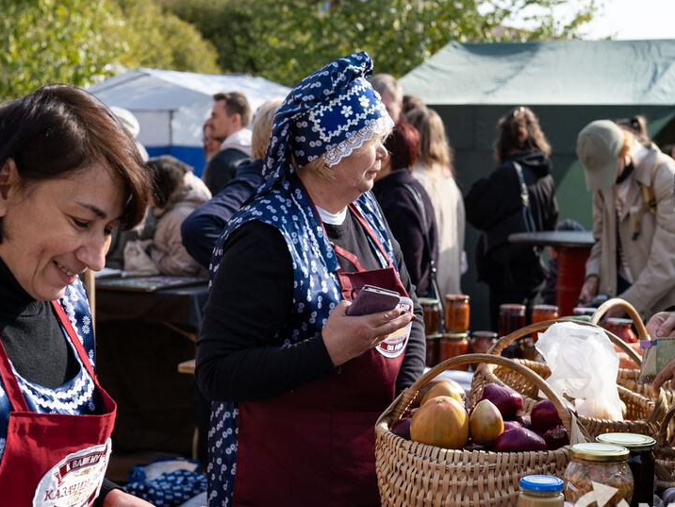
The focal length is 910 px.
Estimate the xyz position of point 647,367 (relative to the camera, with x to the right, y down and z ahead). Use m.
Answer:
(0.78, 0.29, 2.33)

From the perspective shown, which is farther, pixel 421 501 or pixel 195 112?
pixel 195 112

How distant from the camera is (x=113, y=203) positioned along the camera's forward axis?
157cm

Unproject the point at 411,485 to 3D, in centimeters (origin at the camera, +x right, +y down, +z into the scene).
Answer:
(15, 46, 179)

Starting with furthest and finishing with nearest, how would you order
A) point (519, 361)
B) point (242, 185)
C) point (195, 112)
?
point (195, 112)
point (242, 185)
point (519, 361)

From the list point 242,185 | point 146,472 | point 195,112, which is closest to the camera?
point 242,185

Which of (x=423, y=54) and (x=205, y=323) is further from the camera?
(x=423, y=54)

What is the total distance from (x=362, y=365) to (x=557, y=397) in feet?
1.71

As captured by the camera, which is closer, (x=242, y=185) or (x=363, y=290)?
(x=363, y=290)

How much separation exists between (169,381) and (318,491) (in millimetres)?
4203

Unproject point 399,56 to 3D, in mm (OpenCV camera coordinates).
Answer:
(969, -3103, 14484)

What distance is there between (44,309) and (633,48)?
311 inches

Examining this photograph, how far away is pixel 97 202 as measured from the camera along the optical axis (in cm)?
153

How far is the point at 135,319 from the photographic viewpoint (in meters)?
5.69

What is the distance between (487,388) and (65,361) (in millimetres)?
990

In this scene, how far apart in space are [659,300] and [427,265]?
1341 mm

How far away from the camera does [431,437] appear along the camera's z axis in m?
1.84

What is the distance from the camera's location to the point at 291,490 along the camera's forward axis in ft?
7.36

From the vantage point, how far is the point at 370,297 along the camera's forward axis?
2.10 metres

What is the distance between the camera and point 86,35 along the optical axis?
1125 centimetres

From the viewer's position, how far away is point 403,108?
5.87 meters

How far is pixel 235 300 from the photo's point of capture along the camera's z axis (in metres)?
2.22

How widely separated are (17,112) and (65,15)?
10.3m
